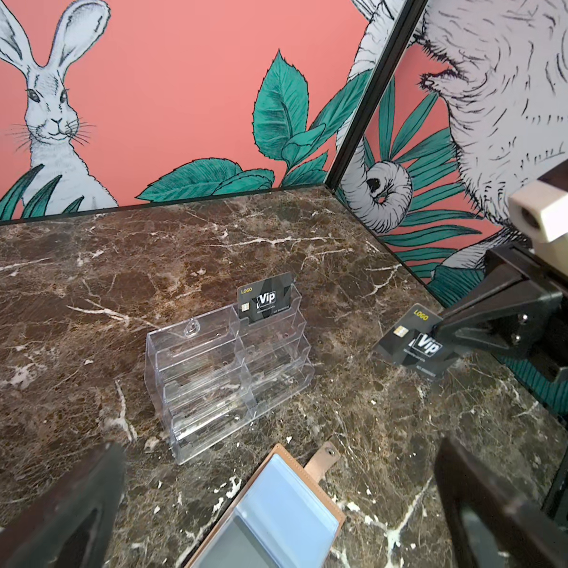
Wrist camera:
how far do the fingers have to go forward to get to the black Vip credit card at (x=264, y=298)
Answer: 29 cm.
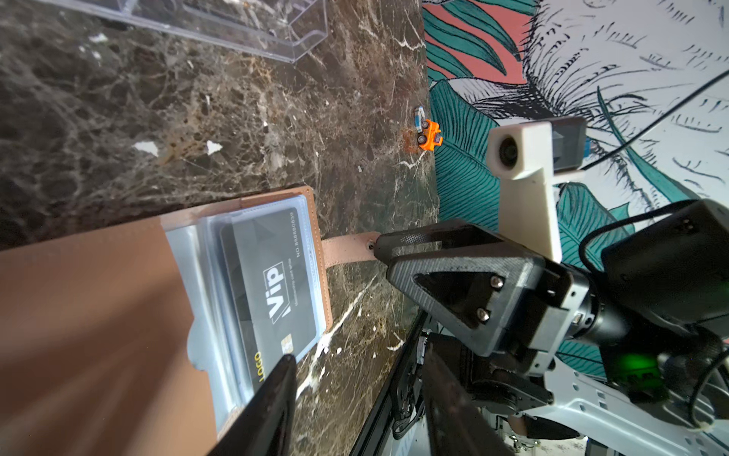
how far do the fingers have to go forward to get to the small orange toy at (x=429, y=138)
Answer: 37 cm.
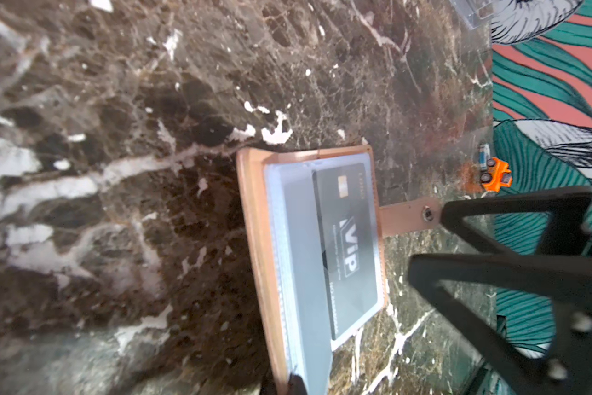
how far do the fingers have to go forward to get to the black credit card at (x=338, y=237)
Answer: 7 cm.
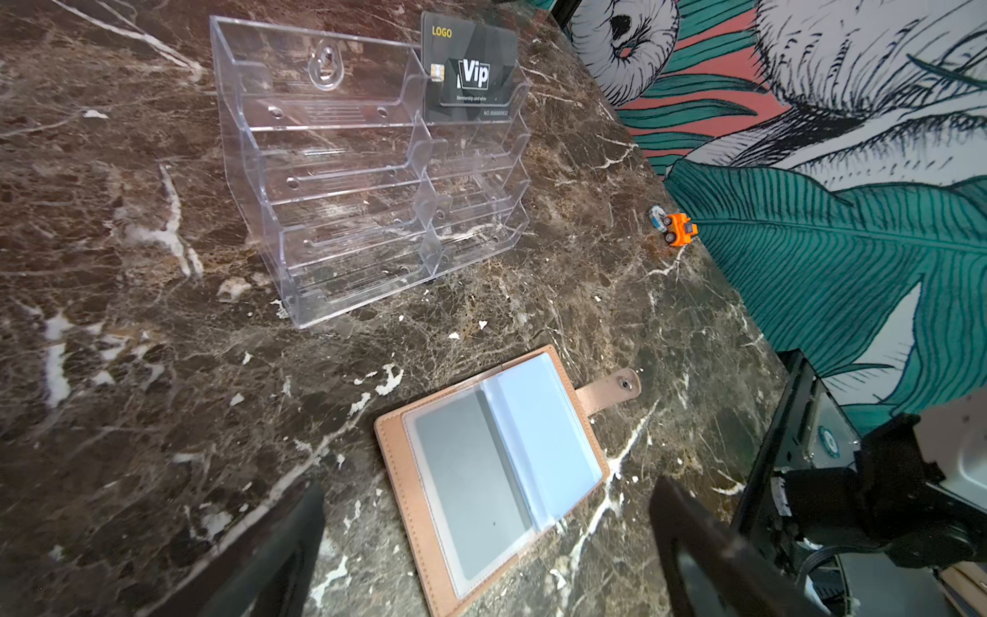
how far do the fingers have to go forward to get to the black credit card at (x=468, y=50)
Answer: 22 cm.
